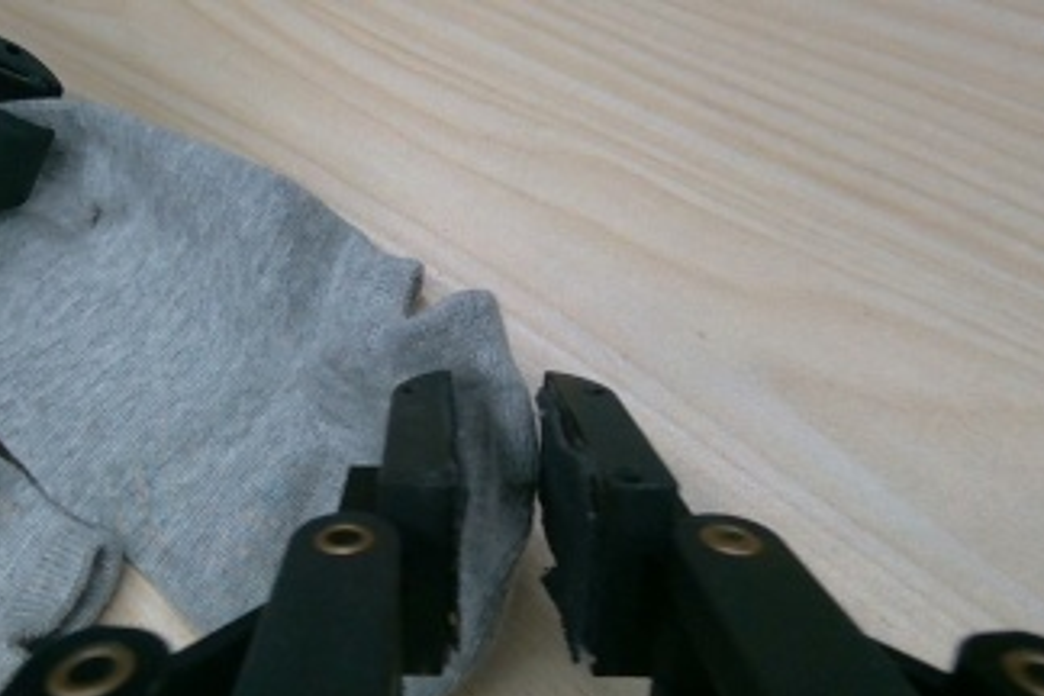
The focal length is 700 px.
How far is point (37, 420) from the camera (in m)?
0.131
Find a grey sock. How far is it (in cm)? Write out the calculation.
Location: (165, 323)
Edge pixels: (126, 537), (316, 201)
Size in pixels = sqrt((316 - 126)^2 + (537 - 201)^2) = 386 px
Real size: about 7.5 cm
Distance = focal length * real size / size in pixels = 700 * 7.5 / 386 = 13.6 cm
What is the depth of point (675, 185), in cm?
15.7
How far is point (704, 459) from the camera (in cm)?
12.9
